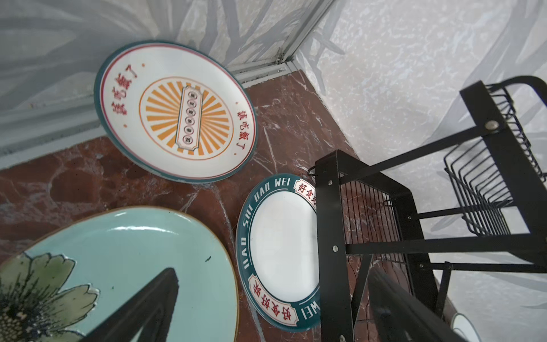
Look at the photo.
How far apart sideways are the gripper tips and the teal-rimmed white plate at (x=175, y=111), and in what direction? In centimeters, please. Estimate: 13.4 cm to the left.
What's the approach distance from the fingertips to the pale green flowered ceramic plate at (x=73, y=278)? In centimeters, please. 4.5 cm.
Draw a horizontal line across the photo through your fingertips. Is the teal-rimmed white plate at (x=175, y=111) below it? No.
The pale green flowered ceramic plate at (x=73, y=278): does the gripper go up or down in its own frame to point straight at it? Go down.
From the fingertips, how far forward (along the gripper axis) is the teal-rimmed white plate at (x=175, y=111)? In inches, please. Approx. 8.3 in.
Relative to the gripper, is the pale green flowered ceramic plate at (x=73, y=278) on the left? Yes
